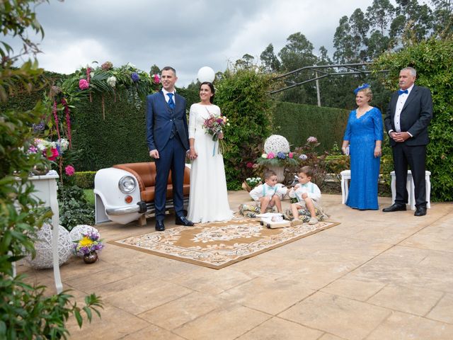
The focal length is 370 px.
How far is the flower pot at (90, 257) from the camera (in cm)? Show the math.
Edge pixels: (83, 257), (98, 257)
True size ≈ 12.2 cm
Size in pixels = 98 − 83 = 15 px
Depth = focal length × true size / size in pixels = 370 × 12.2 / 15 = 300.9 cm
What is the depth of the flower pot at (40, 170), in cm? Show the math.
Edge pixels: (31, 170), (50, 169)
True size ≈ 5.9 cm
Size in pixels = √((50 − 31)² + (170 − 169)²) = 19 px
Depth = focal length × true size / size in pixels = 370 × 5.9 / 19 = 114.9 cm
